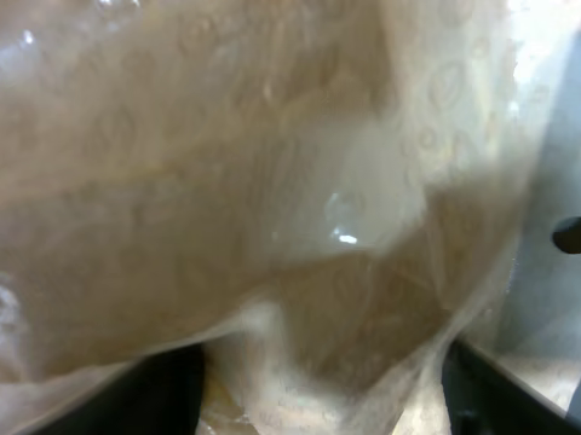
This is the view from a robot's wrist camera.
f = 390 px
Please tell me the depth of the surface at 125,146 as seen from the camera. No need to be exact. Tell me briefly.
Around 9 centimeters.
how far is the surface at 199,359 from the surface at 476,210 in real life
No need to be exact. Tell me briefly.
Somewhere around 7 centimeters.
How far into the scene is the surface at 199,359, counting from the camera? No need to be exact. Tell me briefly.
10 centimeters.
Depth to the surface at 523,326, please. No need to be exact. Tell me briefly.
Depth: 9 centimeters.
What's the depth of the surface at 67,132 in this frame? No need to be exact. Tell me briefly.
About 9 centimeters from the camera.
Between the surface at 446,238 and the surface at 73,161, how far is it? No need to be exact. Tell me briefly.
About 8 centimeters apart.
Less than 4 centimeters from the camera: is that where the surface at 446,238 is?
No
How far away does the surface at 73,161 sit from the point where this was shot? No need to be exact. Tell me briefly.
About 9 centimeters from the camera.
